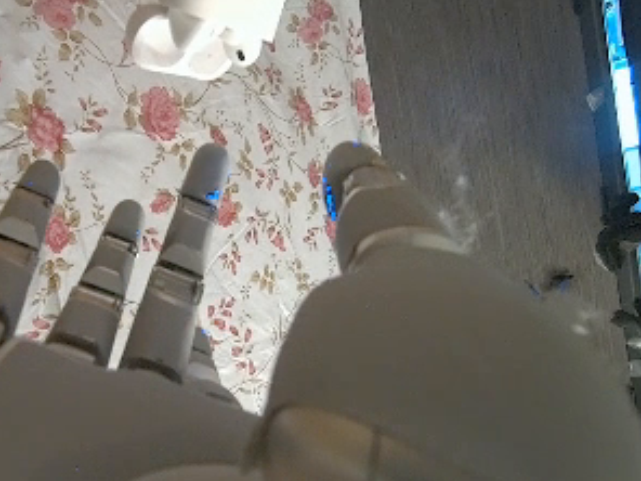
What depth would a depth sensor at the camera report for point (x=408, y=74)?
~6.4 feet
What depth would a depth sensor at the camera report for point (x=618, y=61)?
~5.9 feet
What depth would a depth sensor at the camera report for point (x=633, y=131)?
~5.9 feet
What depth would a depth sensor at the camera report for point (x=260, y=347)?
~2.8 feet
